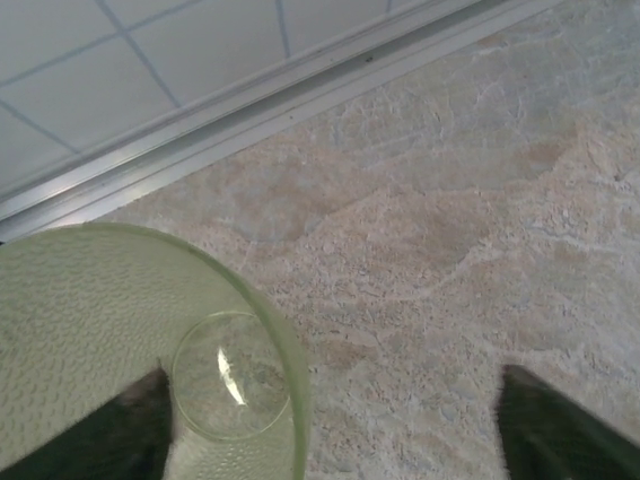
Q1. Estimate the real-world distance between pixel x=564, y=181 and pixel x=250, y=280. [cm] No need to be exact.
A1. roughly 15 cm

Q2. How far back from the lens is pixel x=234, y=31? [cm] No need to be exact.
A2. roughly 22 cm

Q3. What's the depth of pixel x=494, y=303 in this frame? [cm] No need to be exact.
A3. roughly 19 cm

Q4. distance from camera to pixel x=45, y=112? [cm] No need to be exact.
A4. roughly 21 cm

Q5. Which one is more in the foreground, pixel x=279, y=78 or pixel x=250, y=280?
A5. pixel x=250, y=280

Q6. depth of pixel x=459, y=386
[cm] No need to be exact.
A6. roughly 18 cm

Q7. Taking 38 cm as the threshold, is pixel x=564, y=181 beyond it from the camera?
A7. no

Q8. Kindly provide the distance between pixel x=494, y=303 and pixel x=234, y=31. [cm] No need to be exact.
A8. roughly 18 cm

